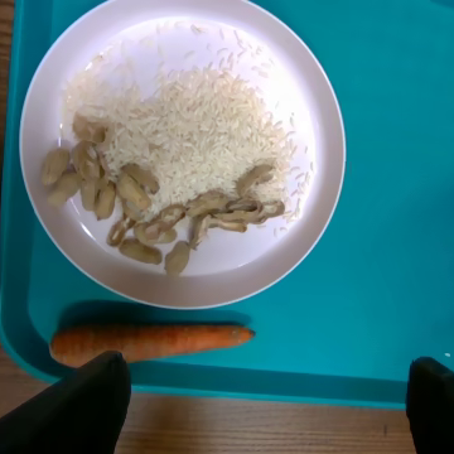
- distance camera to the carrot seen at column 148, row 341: 10.4 inches.
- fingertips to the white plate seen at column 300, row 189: 7.3 inches.
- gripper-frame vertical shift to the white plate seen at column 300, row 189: Down 0.9 inches.
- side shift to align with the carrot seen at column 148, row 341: Left 3.1 inches.
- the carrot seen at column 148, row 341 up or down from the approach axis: Down.
